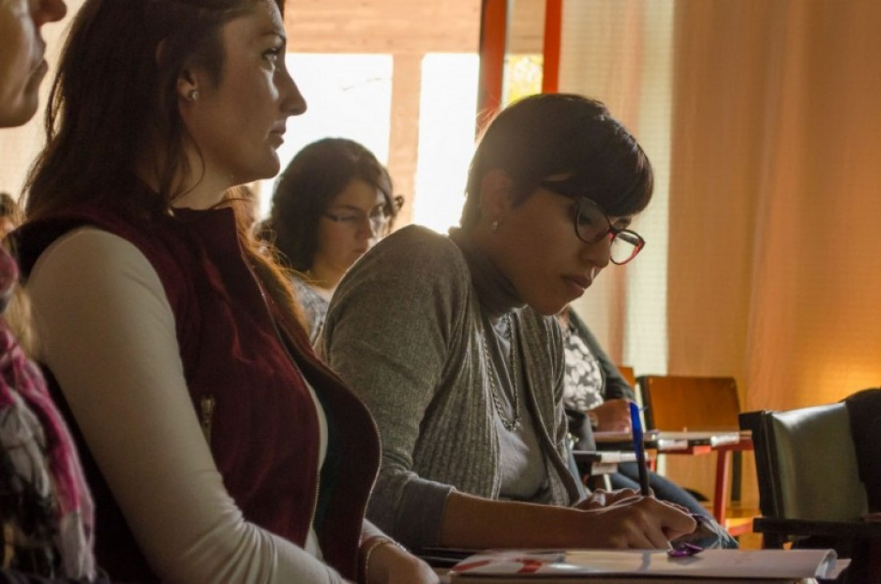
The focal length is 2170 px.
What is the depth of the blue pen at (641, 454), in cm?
283.7
